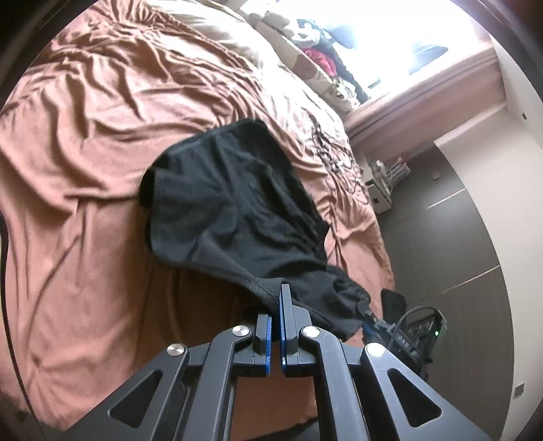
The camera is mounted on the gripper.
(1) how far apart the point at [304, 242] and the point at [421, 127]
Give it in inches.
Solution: 67.7 inches
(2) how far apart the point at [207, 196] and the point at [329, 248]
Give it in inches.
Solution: 12.7 inches
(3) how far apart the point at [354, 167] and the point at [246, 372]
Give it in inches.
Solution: 39.7 inches
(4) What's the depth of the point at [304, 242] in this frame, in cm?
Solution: 37.5 centimetres
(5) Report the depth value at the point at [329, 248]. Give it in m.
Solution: 0.479 metres
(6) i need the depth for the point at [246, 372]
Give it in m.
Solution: 0.065 metres
